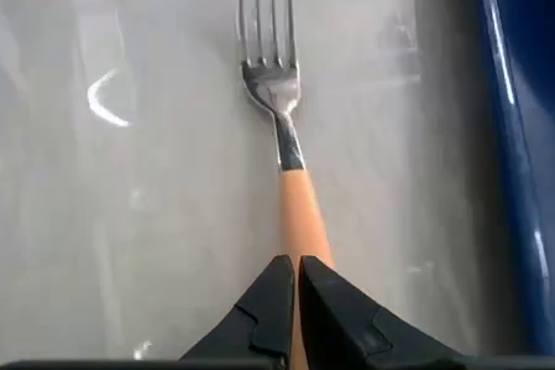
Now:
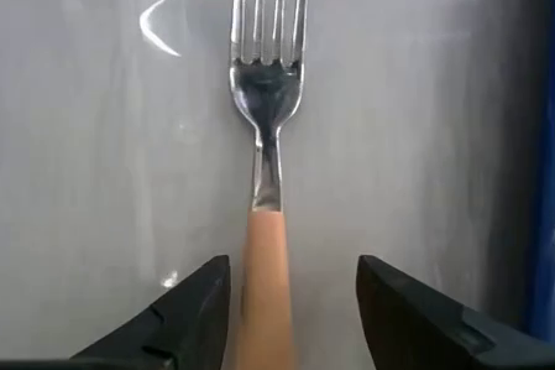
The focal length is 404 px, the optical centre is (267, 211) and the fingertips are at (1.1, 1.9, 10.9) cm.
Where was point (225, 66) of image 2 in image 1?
[234, 65]
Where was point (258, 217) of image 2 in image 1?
[287, 179]
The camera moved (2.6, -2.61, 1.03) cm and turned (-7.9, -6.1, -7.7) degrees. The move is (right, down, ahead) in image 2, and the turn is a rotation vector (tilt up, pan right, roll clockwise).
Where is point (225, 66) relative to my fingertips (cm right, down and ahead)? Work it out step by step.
In image 1: (234, 65)
Lens distortion: small
With the camera's turn undone = (234, 65) rotated by (7.9, 6.1, 7.7) degrees = (301, -2)
Parallax in x = 301 − 225 = 76 px
Pixels from centre = 301 − 267 = 34 px
Depth = (focal length × move right − pixels from centre × move ahead) ÷ parallax = (404 × 2.6 − 34 × 1.03) ÷ 76 = (1050.4 − 35.02) ÷ 76 = 1015.38 ÷ 76 = 13.4 cm
Right of the camera = (x − centre x) × depth ÷ focal length = (225 − 267) × 13.4 ÷ 404 = -1.4 cm
Down from the camera = (y − centre y) × depth ÷ focal length = (66 − 211) × 13.4 ÷ 404 = -4.8 cm
Offset = (right, down, depth) − fingertips = (-1.4, -4.8, 13.4) − (1.1, 1.9, 10.9) = (-2.5, -6.7, 2.5) cm
Would closing now pinch that exact spot? no
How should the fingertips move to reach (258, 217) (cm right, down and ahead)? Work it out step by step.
In image 1: (287, 179)
Lens distortion: small
With the camera's turn undone = (287, 179) rotated by (7.9, 6.1, 7.7) degrees = (339, 127)
Parallax in y = 127 − 217 = -90 px
Pixels from centre = 127 − 211 = -84 px
Depth = (focal length × move down − pixels from centre × move ahead) ÷ parallax = (404 × (-2.61) − (-84) × 1.03) ÷ (-90) = (-1054.44 − (-86.52)) ÷ (-90) = -967.92 ÷ (-90) = 10.8 cm
Right of the camera = (x − centre x) × depth ÷ focal length = (258 − 267) × 10.8 ÷ 404 = -0.2 cm
Down from the camera = (y − centre y) × depth ÷ focal length = (217 − 211) × 10.8 ÷ 404 = 0.2 cm
Offset = (right, down, depth) − fingertips = (-0.2, 0.2, 10.8) − (1.1, 1.9, 10.9) = (-1.3, -1.7, -0.1) cm
Would closing now pinch that exact spot? maybe
